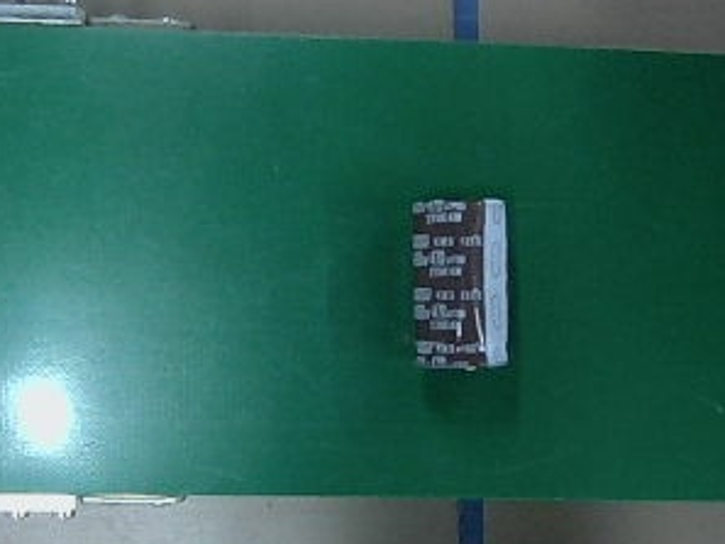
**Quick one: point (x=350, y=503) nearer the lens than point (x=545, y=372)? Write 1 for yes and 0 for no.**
0

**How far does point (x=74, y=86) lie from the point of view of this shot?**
37.1 cm

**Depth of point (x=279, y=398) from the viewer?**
37.3 cm

